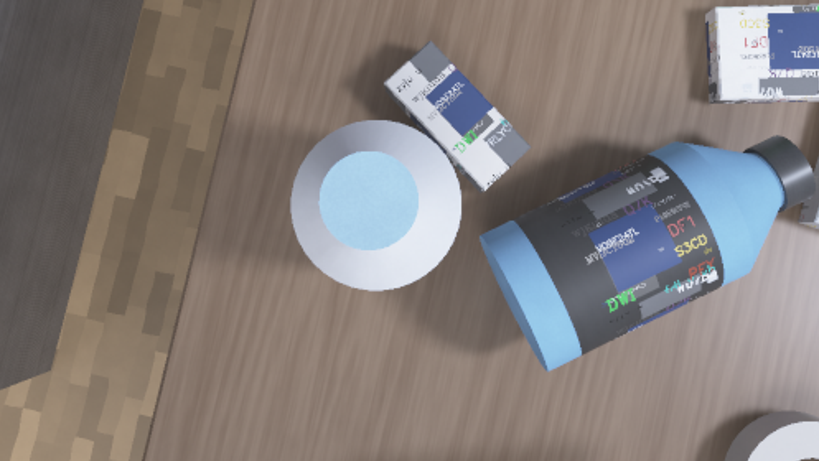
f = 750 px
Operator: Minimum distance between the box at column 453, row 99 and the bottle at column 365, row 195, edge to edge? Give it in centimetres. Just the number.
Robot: 0.7
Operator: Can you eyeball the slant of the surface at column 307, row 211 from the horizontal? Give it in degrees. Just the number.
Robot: 55
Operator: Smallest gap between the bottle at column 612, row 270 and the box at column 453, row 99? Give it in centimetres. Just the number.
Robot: 1.7
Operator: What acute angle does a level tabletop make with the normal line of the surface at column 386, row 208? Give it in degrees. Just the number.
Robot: 90
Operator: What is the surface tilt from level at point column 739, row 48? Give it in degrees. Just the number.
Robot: 0
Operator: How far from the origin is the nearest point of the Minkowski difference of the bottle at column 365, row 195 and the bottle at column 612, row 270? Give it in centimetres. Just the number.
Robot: 1.2
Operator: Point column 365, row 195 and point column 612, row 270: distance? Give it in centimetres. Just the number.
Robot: 11.1
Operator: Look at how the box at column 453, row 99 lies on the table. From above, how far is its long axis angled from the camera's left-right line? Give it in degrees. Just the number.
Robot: 47
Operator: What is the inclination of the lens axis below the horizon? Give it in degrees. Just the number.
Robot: 89
